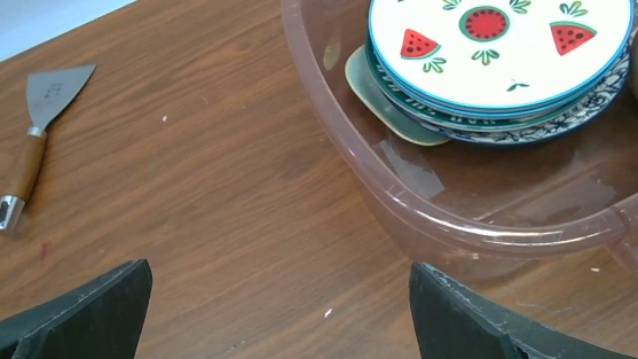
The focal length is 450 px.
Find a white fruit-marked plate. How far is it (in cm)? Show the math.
Pixel: (495, 17)
Opposite edges: (369, 17), (632, 17)
Size in pixels = 632 − 369 = 263 px
Physical size ≈ 20.5 cm
Depth = focal length × physical size ÷ size in pixels = 450 × 20.5 ÷ 263 = 35.1 cm
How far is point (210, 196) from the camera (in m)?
0.429
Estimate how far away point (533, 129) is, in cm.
35.4
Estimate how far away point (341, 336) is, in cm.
35.4
